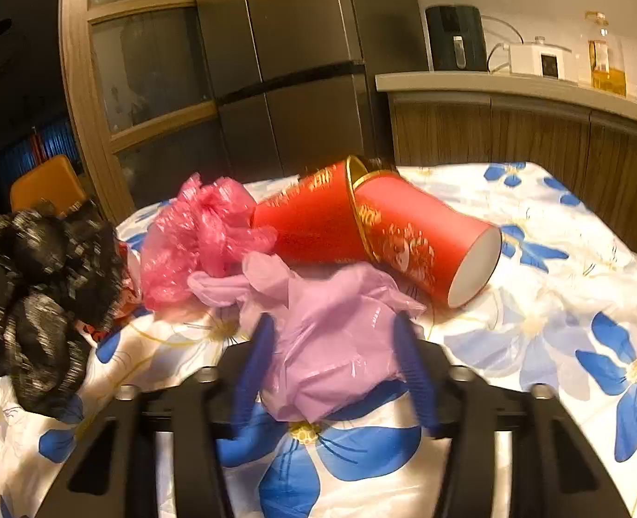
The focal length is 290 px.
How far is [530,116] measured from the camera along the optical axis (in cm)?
52.6

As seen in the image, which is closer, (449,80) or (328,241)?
(328,241)

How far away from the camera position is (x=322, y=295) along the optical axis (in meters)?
0.121

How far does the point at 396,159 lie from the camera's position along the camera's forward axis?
2.867 feet

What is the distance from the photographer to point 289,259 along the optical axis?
194 mm

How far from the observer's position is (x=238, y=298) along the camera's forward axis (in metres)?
0.156

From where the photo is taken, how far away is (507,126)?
58.6 cm

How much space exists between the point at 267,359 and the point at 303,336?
0.059 feet

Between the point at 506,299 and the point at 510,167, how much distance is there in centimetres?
32.9

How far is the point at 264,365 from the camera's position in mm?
100

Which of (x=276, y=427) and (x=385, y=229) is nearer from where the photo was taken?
(x=276, y=427)

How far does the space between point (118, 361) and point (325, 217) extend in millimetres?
183

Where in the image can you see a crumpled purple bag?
(330, 300)

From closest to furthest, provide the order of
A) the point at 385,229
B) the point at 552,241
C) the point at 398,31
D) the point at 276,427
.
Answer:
the point at 276,427
the point at 385,229
the point at 552,241
the point at 398,31

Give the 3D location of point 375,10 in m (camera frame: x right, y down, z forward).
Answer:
(0.170, -0.794, 0.647)

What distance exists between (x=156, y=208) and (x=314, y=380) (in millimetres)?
500

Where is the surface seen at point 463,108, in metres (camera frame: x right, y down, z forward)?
(0.398, -0.415, 0.640)

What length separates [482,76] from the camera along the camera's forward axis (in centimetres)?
54.0

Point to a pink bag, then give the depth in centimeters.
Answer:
(200, 230), 17.7 centimeters
